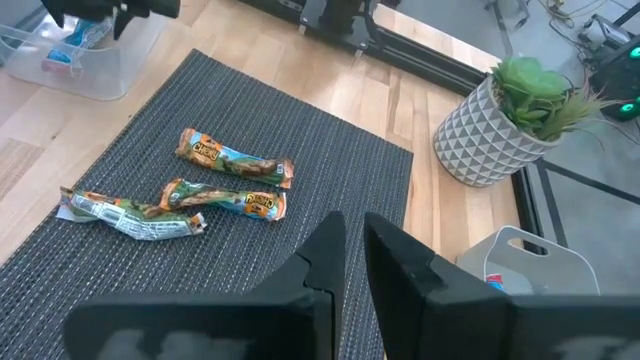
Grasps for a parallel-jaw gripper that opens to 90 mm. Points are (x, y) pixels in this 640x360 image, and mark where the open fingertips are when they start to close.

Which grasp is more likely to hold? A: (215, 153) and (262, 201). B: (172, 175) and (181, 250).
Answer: B

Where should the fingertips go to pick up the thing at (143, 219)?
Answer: [[181, 176], [184, 248]]

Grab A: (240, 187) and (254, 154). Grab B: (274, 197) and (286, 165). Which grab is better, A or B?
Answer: A

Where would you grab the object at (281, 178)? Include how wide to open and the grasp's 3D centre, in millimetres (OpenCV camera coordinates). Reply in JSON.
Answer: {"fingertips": [[228, 183], [241, 150]], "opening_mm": 49, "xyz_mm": [-98, -15, 386]}

